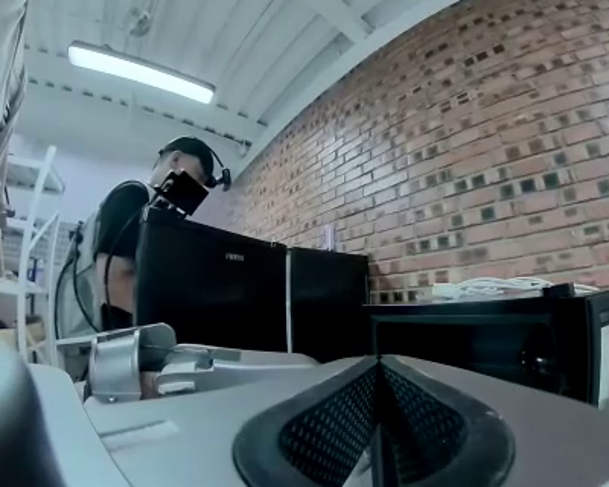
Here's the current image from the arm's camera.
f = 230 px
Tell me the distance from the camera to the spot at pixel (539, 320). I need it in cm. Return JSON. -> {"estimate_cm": 17.4}
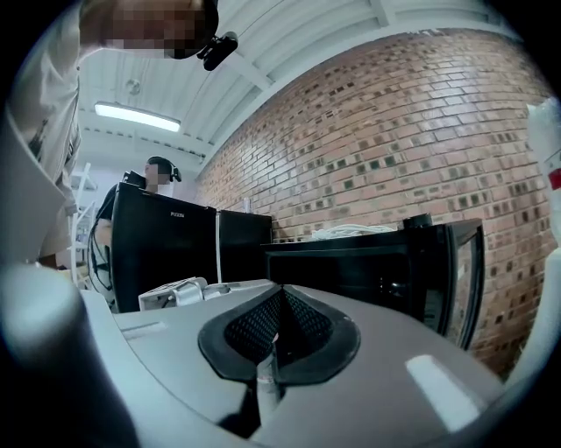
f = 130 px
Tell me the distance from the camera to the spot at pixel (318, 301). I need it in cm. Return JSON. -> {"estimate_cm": 7.9}
